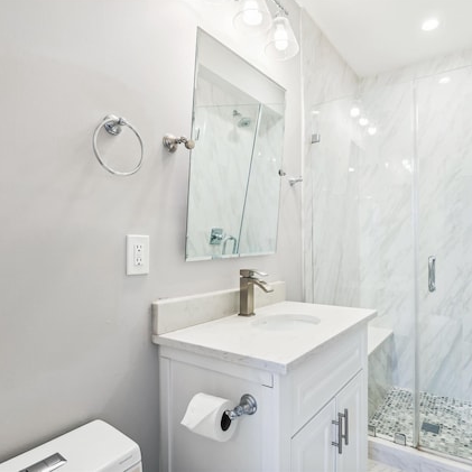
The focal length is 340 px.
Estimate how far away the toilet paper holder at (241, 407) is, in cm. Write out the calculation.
Endpoints: (231, 420), (255, 398)
Physical size ≈ 8.7 cm
Size in pixels = √((255 - 231)² + (420 - 398)²) = 33 px
Distance from the camera = focal length × physical size / size in pixels = 340 × 8.7 / 33 = 89.6 cm
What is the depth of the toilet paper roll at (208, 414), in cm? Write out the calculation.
Endpoints: (186, 407), (236, 425)
Physical size ≈ 14.0 cm
Size in pixels = √((236 - 186)² + (425 - 407)²) = 53 px
Distance from the camera = focal length × physical size / size in pixels = 340 × 14.0 / 53 = 89.8 cm
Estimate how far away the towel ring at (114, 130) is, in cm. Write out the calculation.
Endpoints: (116, 115), (116, 175)
Physical size ≈ 17.6 cm
Size in pixels = 175 - 115 = 60 px
Distance from the camera = focal length × physical size / size in pixels = 340 × 17.6 / 60 = 99.7 cm
